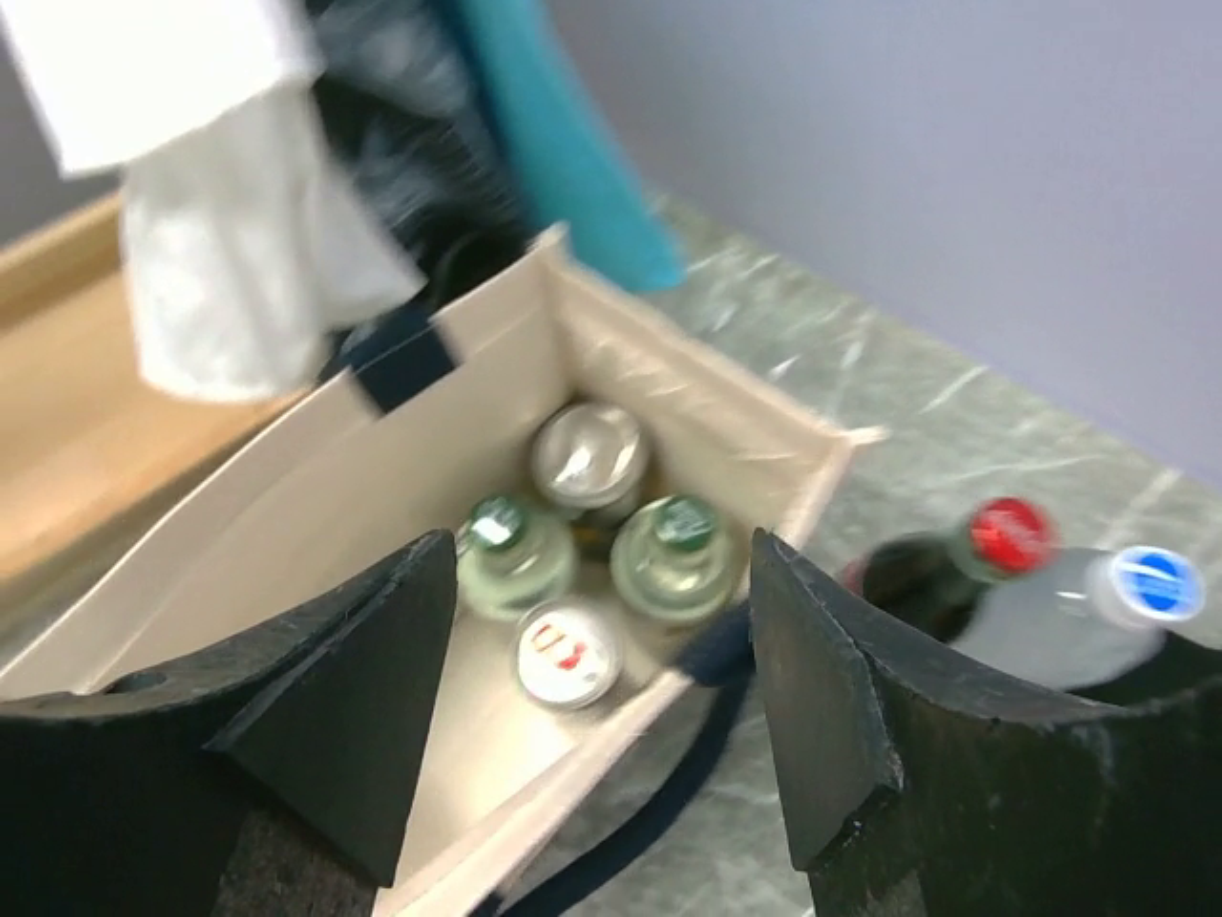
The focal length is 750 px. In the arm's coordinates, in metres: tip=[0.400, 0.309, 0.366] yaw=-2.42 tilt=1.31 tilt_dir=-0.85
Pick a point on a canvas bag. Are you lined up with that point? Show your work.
Canvas bag: pixel (375, 463)
Spot straight below the gripper: (624, 720)
Error right in the image ≈ -0.101 m
Error up in the image ≈ 0.081 m
Image right, in the arm's axes = (cos(yaw), sin(yaw)) = (cos(-2.42), sin(-2.42)) = (-0.751, -0.661)
Image up, in the arm's axes = (-sin(yaw), cos(yaw)) = (0.661, -0.751)
Move = error right · image right + error up · image up = -0.101 · (-0.751, -0.661) + 0.081 · (0.661, -0.751) = (0.129, 0.006) m
Target = tip + move = (0.400, 0.309) + (0.129, 0.006) = (0.529, 0.315) m
Distance to move = √(0.129² + 0.006²) = 0.129 m
Lined up (within 0.02 m)? 0.129 ≥ 0.02, so no
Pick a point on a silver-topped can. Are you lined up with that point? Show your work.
Silver-topped can: pixel (592, 449)
Spot straight below the gripper: (624, 720)
Error right in the image ≈ -0.014 m
Error up in the image ≈ 0.112 m
Image right, in the arm's axes = (cos(yaw), sin(yaw)) = (cos(-2.42), sin(-2.42)) = (-0.751, -0.661)
Image up, in the arm's axes = (-sin(yaw), cos(yaw)) = (0.661, -0.751)
Move = error right · image right + error up · image up = -0.014 · (-0.751, -0.661) + 0.112 · (0.661, -0.751) = (0.085, -0.075) m
Target = tip + move = (0.400, 0.309) + (0.085, -0.075) = (0.485, 0.234) m
Distance to move = √(0.085² + (-0.075)²) = 0.113 m
Lined up (within 0.02 m)? 0.113 ≥ 0.02, so no
